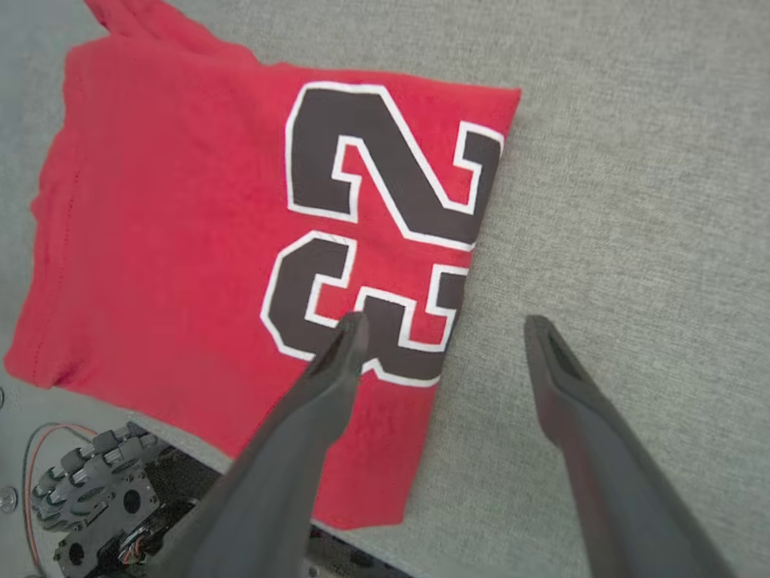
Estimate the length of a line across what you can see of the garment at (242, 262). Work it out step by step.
Real span ≈ 15.3 cm
Endpoints: (195, 434), (296, 67)
Span in the image = sqrt((296 - 195)^2 + (434 - 67)^2) = 381 px
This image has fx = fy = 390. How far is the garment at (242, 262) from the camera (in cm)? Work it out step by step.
Distance from the camera = focal length * real span / span in the image = 390 * 15.3 / 381 = 15.7 cm
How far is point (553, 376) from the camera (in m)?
0.084
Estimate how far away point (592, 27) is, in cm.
14.5
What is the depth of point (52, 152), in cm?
18.5
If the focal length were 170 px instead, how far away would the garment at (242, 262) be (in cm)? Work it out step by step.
Distance from the camera = focal length * real span / span in the image = 170 * 15.3 / 381 = 6.8 cm
